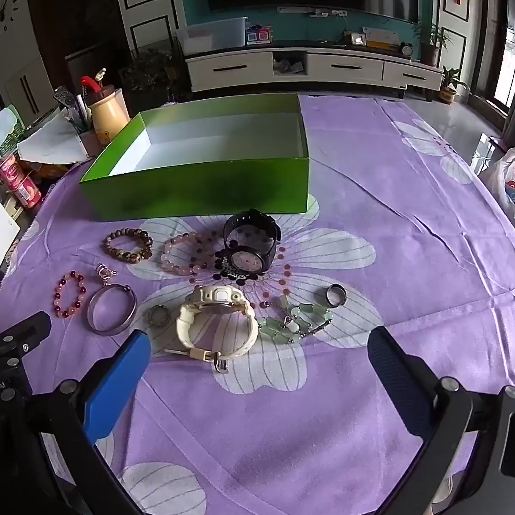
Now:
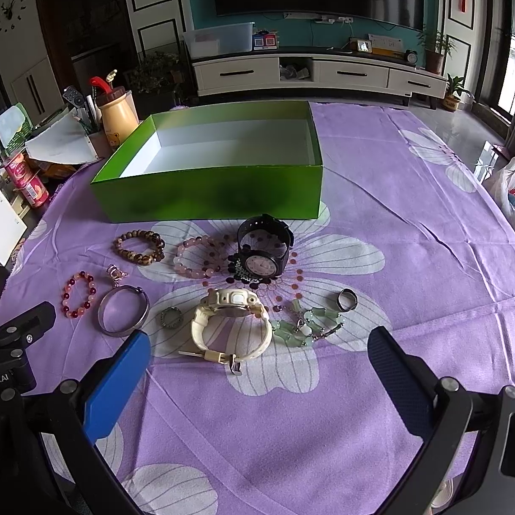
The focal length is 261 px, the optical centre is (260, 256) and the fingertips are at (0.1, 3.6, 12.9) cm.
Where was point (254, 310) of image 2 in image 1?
[239, 307]
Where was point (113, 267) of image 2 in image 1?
[101, 266]
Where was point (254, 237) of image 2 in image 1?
[242, 233]
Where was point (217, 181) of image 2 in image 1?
[204, 176]
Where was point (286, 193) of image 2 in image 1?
[275, 187]
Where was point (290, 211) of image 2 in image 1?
[279, 205]
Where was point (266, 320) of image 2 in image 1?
[251, 317]
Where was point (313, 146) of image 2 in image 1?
[301, 139]
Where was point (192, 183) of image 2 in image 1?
[181, 179]
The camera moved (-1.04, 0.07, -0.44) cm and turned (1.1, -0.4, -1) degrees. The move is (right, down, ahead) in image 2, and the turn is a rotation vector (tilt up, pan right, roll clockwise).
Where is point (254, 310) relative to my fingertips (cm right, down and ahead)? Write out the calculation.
Same point in image 1: (239, 307)
Lens distortion: small
With the camera's turn undone = (239, 307) rotated by (-1.1, 0.4, 1) degrees = (240, 312)
Disparity in x = 240 - 254 = -14 px
Pixels from centre = 240 - 260 = -20 px
Depth = (focal length * move right - pixels from centre * move ahead) / disparity = (261 * (-1.04) - (-20) * (-0.44)) / (-14) = (-271.44 - 8.8) / (-14) = -280.24 / (-14) = 20.0 cm
Right of the camera = (x - centre x) * depth / focal length = (254 - 260) * 20.0 / 261 = -0.5 cm
Down from the camera = (y - centre y) * depth / focal length = (310 - 256) * 20.0 / 261 = 4.1 cm
Offset = (right, down, depth) - fingertips = (-0.5, 4.1, 20.0) - (0.1, 3.6, 12.9) = (-0.6, 0.5, 7.1) cm
Would the fingertips close on that exact spot? no
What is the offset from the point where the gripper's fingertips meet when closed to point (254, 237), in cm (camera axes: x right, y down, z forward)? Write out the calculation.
Same point in image 1: (242, 233)
Lens distortion: small
With the camera's turn undone = (242, 233) rotated by (-1.1, 0.4, 1) degrees = (244, 238)
Disparity in x = 244 - 254 = -10 px
Pixels from centre = 244 - 260 = -16 px
Depth = (focal length * move right - pixels from centre * move ahead) / disparity = (261 * (-1.04) - (-16) * (-0.44)) / (-10) = (-271.44 - 7.04) / (-10) = -278.48 / (-10) = 27.8 cm
Right of the camera = (x - centre x) * depth / focal length = (254 - 260) * 27.8 / 261 = -0.6 cm
Down from the camera = (y - centre y) * depth / focal length = (237 - 256) * 27.8 / 261 = -2.0 cm
Offset = (right, down, depth) - fingertips = (-0.6, -2.0, 27.8) - (0.1, 3.6, 12.9) = (-0.7, -5.6, 14.9) cm
Would the fingertips close on that exact spot? no
